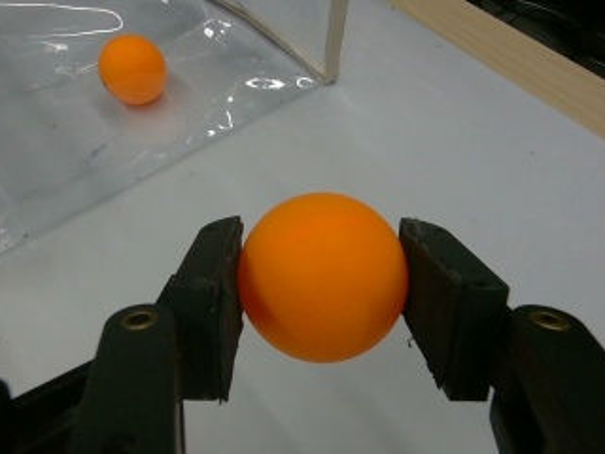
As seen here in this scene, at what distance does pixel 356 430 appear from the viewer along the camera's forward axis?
0.17 metres

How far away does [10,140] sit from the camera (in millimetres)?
239

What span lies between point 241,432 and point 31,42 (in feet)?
0.98

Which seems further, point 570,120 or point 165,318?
point 570,120

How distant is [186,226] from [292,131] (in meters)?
0.09

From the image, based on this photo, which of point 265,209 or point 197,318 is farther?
point 265,209

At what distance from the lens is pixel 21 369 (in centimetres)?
17.4

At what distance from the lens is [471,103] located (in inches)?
11.35

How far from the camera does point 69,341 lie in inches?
7.16

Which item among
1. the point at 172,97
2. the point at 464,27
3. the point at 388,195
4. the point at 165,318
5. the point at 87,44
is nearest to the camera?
the point at 165,318

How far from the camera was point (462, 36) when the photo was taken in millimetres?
365

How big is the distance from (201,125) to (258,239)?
0.20 metres

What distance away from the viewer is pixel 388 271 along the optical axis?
0.08 m

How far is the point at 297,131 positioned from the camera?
0.856 feet

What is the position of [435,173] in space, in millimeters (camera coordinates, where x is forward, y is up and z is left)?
(252, 33, -80)

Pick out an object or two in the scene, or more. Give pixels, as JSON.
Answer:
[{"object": "clear plastic container", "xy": [29, 142]}]

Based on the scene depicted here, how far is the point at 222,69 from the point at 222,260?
0.815ft

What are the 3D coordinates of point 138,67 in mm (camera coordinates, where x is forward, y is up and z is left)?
(238, 95, 97)
